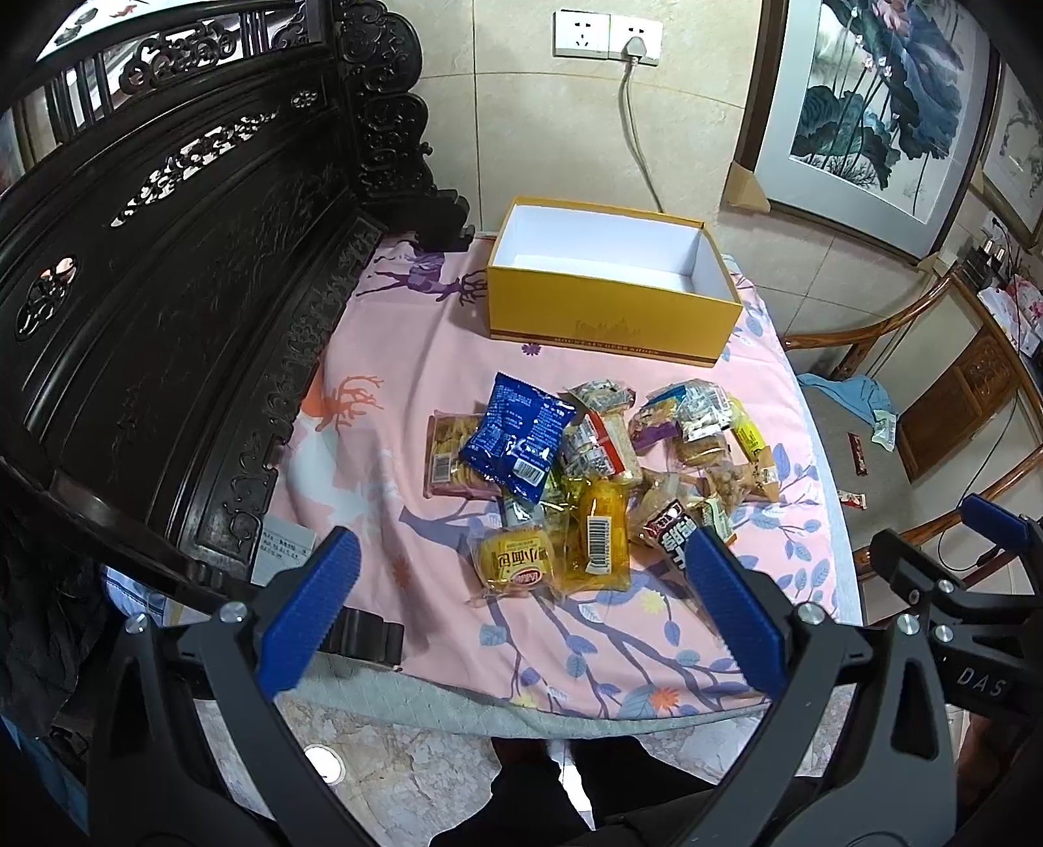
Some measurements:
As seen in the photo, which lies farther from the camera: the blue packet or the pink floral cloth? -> the pink floral cloth
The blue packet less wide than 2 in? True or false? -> false
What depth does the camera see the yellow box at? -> ~18.1 in
